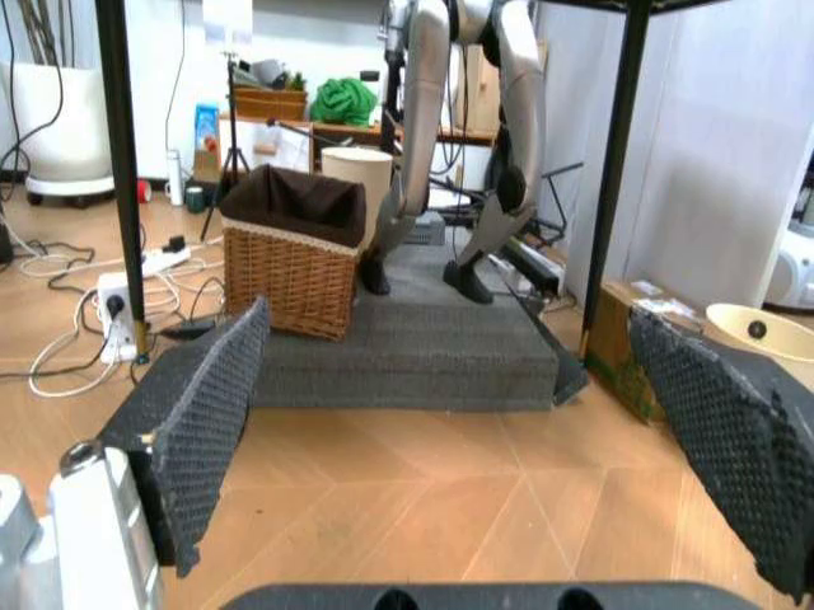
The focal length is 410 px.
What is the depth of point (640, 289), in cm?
117.2
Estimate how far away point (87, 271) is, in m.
1.48
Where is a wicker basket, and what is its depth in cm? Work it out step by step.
Location: (300, 272)
Endpoints: (225, 267), (351, 294)
Span in pixels = sqrt((351 - 225)^2 + (294 - 267)^2) = 129 px
True span: about 29.1 cm
Depth = focal length * true span / span in pixels = 410 * 29.1 / 129 = 92.5 cm
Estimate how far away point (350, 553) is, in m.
0.69
